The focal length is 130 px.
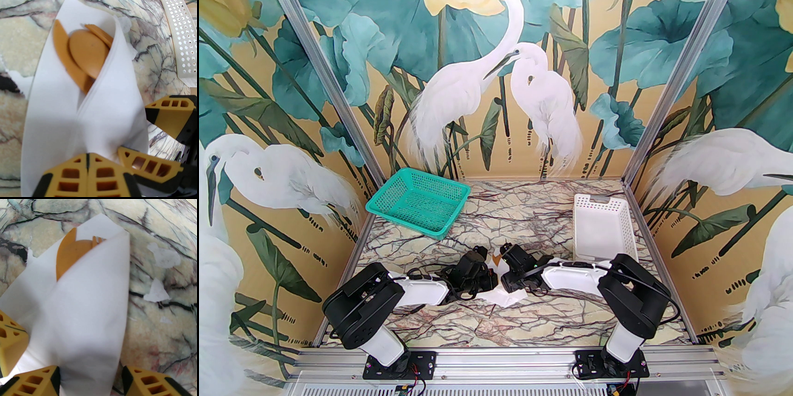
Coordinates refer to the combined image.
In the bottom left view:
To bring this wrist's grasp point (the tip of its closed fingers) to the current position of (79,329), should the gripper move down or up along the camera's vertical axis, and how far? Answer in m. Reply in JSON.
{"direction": "up", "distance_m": 0.028}

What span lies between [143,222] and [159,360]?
5.11 inches

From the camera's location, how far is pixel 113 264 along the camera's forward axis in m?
0.088

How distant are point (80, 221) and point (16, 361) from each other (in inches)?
5.20

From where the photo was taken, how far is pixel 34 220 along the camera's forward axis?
10.6 centimetres

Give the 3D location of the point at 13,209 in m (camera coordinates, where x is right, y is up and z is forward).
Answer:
(-0.114, 0.121, 0.110)

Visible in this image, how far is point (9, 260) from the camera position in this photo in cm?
10.3

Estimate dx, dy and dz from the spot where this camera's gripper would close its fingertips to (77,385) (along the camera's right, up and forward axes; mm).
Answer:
(-14, -18, -8)

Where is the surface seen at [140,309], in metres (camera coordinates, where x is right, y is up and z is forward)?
(0.033, -0.009, 0.098)

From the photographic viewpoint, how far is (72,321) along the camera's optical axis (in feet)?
0.281

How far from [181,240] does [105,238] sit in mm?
83

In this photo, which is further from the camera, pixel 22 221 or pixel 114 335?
pixel 22 221

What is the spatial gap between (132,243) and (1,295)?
133mm

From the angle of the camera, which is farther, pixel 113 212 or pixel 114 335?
pixel 113 212

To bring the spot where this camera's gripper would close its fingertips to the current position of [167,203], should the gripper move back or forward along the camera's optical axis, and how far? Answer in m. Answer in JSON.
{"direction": "forward", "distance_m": 0.019}

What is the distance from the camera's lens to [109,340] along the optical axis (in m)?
0.085

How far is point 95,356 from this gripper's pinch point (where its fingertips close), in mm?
10

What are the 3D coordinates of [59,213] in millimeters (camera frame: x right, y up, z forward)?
(-40, 87, 107)

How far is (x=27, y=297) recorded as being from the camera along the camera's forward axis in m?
0.099

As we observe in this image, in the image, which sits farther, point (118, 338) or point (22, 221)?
point (22, 221)

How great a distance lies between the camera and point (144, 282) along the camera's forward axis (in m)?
0.099

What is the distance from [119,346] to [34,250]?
10.9 cm

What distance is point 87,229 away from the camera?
10.4cm

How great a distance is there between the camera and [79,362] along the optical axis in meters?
0.083

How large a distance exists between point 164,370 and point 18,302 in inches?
5.80
